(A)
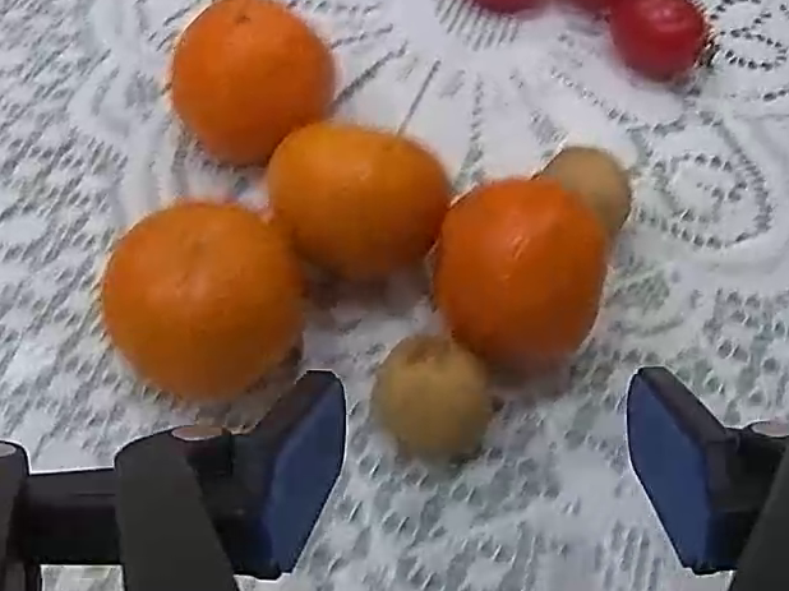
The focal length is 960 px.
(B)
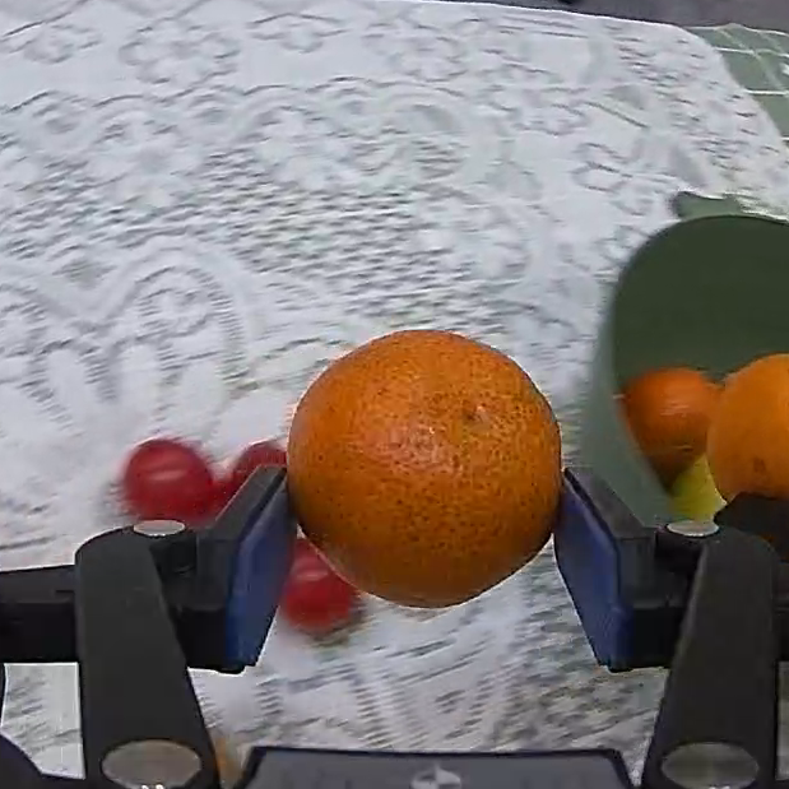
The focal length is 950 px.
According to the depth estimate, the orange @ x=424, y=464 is 13.4 cm from the camera.
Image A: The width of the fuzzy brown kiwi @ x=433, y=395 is 2.7 cm.
